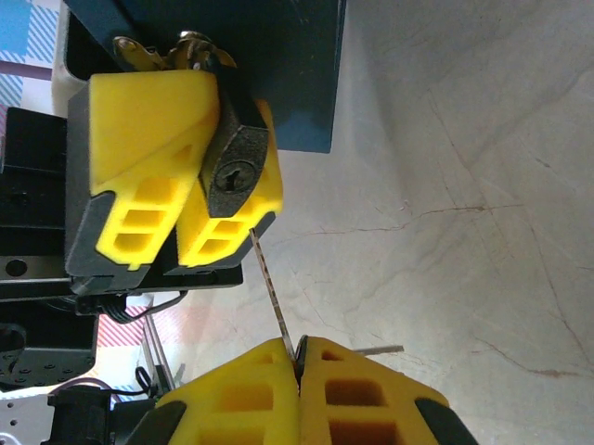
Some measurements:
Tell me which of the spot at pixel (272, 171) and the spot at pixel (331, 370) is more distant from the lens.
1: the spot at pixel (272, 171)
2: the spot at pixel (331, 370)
1
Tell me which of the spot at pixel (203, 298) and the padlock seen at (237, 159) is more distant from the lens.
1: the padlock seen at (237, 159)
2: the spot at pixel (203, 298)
2
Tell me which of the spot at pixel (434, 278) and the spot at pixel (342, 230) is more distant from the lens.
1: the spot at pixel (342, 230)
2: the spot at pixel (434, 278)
1
